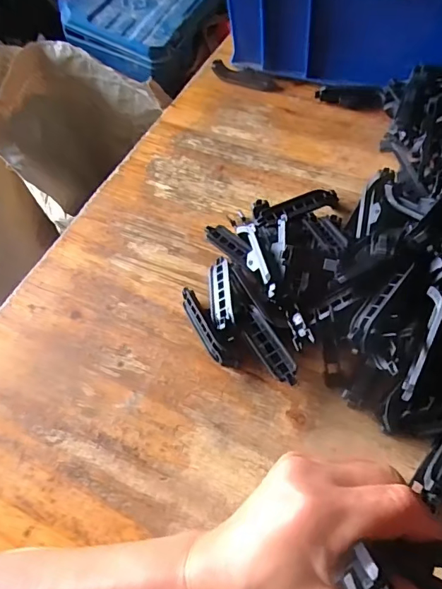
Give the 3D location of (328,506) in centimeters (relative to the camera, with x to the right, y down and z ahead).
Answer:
(4.3, 8.4, 18.3)

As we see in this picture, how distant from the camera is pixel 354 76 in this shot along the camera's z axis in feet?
1.605

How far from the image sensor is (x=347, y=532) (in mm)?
178

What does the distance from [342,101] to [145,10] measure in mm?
904

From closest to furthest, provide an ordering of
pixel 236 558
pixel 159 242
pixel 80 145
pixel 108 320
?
pixel 236 558
pixel 108 320
pixel 159 242
pixel 80 145

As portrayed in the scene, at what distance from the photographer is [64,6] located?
108.5 centimetres

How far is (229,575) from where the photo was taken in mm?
196

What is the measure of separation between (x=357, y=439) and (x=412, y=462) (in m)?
0.035

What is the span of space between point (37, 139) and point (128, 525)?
30.49 inches

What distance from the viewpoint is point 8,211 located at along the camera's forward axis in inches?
33.15

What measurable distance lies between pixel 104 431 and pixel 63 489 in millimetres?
43

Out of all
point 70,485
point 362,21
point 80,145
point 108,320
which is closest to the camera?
point 70,485

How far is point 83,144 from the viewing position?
972 millimetres

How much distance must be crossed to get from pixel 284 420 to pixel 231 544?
12.0cm

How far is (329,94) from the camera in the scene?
477 millimetres

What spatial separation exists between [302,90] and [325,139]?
0.076 m

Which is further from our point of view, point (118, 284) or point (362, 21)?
point (362, 21)

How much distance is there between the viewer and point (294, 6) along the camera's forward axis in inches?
17.21

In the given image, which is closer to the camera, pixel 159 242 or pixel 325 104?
pixel 159 242

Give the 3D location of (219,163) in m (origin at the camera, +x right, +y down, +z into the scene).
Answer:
(-0.002, -0.128, 0.450)

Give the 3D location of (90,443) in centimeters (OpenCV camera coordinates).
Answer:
(-9.0, 10.3, 31.9)

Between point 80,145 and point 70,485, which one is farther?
point 80,145

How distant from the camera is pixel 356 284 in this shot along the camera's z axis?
334 millimetres
